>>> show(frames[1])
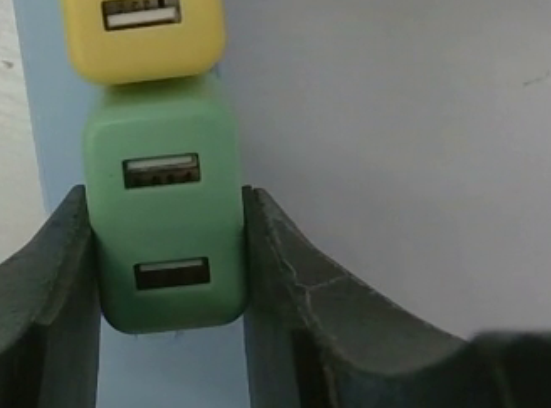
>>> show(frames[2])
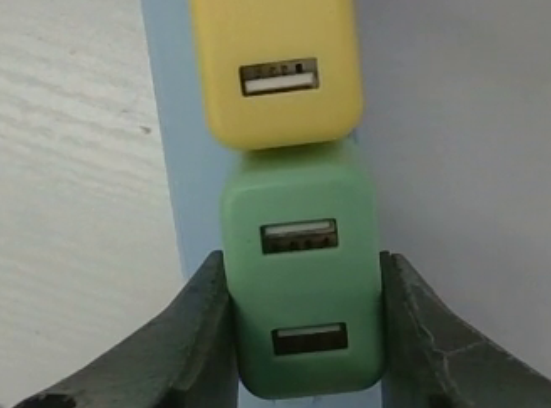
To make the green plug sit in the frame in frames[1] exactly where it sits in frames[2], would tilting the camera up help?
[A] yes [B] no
[A] yes
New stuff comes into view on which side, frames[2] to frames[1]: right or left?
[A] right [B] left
[A] right
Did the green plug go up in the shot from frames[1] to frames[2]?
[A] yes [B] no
[B] no
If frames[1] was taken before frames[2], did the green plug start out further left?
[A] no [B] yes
[B] yes
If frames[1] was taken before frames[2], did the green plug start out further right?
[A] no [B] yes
[A] no
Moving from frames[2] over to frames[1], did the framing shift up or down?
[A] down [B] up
[A] down
